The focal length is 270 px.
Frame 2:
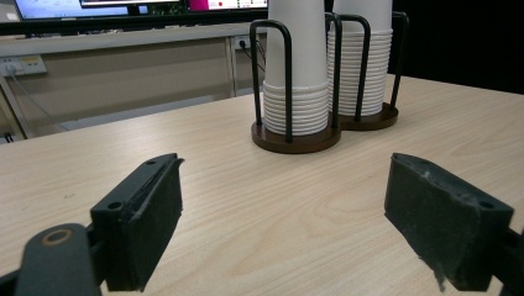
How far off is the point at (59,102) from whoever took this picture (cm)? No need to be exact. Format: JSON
{"result_cm": 135}
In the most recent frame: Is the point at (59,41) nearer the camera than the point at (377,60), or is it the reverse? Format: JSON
{"result": "point at (377,60)"}
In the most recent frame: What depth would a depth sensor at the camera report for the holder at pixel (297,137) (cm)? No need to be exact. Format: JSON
{"result_cm": 29}
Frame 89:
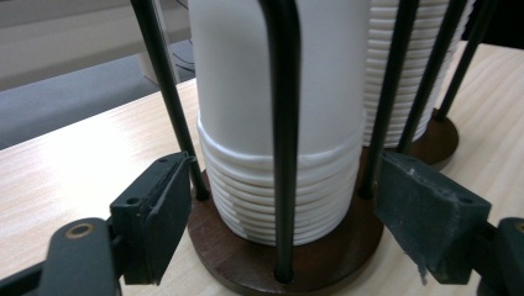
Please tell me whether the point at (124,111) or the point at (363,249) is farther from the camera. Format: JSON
{"result": "point at (124,111)"}
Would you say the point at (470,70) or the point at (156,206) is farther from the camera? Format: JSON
{"result": "point at (470,70)"}
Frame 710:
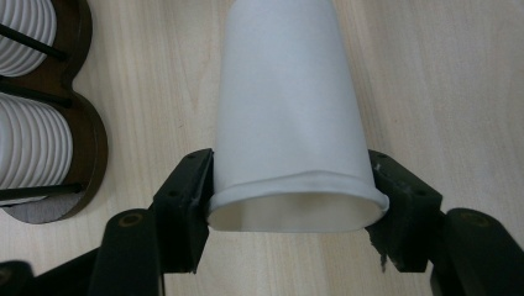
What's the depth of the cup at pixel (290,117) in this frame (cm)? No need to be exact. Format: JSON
{"result_cm": 7}
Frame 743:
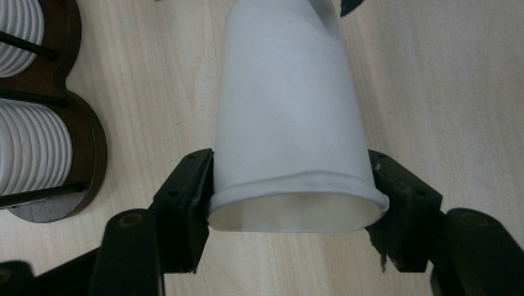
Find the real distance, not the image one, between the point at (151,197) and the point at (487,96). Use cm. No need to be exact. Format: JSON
{"result_cm": 23}
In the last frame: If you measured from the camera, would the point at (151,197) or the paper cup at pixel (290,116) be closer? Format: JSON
{"result": "paper cup at pixel (290,116)"}
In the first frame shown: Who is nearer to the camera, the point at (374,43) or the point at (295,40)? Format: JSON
{"result": "point at (295,40)"}
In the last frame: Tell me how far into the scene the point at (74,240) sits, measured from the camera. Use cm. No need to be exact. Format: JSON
{"result_cm": 21}
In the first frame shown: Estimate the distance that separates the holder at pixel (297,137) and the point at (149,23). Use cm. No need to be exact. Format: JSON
{"result_cm": 98}
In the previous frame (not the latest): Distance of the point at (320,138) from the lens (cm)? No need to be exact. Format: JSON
{"result_cm": 7}
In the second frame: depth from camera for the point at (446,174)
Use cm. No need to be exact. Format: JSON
{"result_cm": 17}
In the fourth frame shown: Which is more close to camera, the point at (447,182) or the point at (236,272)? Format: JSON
{"result": "point at (447,182)"}
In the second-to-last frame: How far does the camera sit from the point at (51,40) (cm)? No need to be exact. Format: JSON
{"result_cm": 20}
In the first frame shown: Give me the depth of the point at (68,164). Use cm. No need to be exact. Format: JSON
{"result_cm": 29}
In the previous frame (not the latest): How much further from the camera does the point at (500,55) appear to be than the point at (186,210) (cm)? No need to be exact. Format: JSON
{"result_cm": 9}
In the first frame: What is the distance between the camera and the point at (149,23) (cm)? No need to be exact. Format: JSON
{"result_cm": 102}
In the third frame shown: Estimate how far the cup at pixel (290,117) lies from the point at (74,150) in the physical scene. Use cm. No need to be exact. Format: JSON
{"result_cm": 19}
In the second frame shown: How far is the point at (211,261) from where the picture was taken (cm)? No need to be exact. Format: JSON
{"result_cm": 12}
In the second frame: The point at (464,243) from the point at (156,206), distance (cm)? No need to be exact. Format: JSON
{"result_cm": 8}
